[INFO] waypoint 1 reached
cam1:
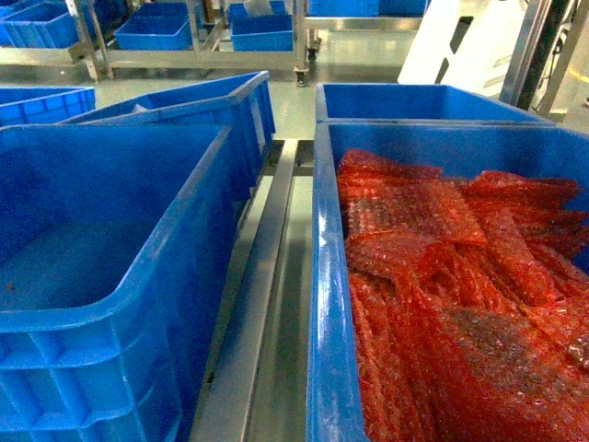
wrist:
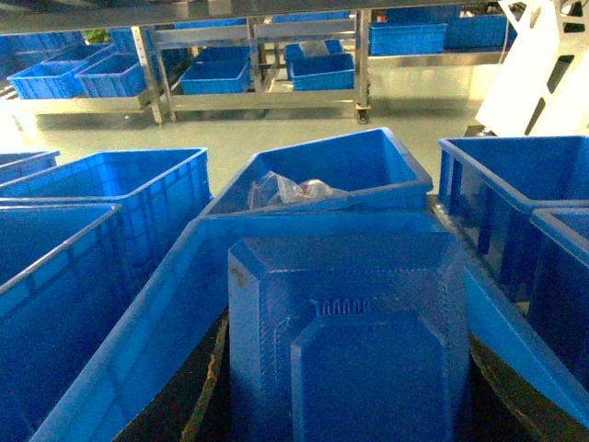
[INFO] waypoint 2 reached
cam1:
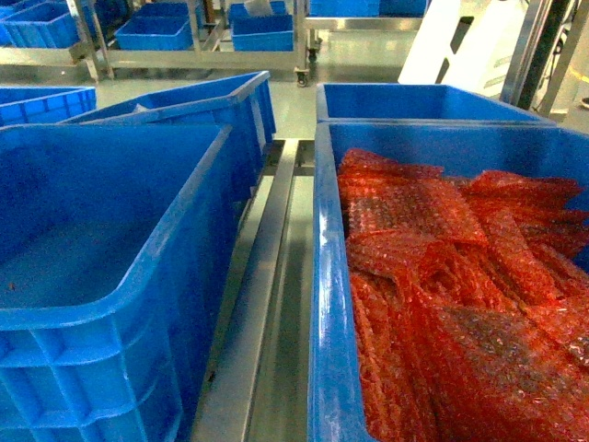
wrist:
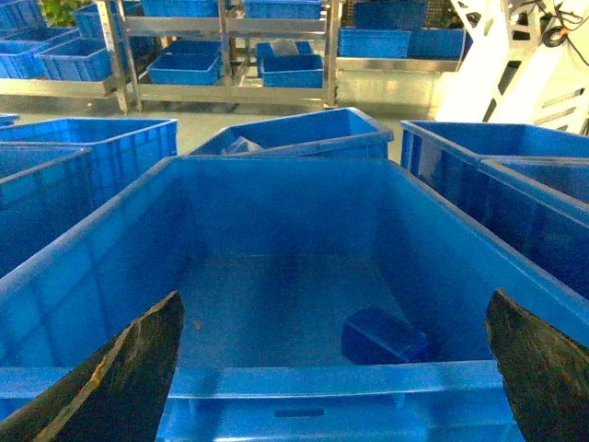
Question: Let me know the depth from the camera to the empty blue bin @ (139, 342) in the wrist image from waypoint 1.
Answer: Around 31.6 cm.

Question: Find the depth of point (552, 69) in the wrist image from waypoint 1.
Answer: I'd say 137.4 cm.

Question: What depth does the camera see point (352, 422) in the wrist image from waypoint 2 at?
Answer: 16.2 cm.

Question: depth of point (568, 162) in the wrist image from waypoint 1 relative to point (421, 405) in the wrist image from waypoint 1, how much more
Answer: Looks like 84.9 cm.

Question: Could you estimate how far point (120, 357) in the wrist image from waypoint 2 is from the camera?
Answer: Close to 7.5 cm.

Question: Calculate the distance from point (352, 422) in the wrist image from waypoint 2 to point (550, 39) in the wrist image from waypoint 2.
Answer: Around 168.2 cm, point to point.

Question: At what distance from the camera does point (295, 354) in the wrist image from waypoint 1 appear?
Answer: I'd say 6.4 cm.

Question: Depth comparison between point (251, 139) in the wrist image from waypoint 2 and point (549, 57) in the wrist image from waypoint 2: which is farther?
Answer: Point (549, 57) in the wrist image from waypoint 2 sits farther back.

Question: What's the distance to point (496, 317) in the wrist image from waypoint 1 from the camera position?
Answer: Estimated at 30.6 cm.

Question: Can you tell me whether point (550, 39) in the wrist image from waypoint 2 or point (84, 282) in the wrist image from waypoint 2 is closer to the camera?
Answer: Point (84, 282) in the wrist image from waypoint 2 is the nearer one.

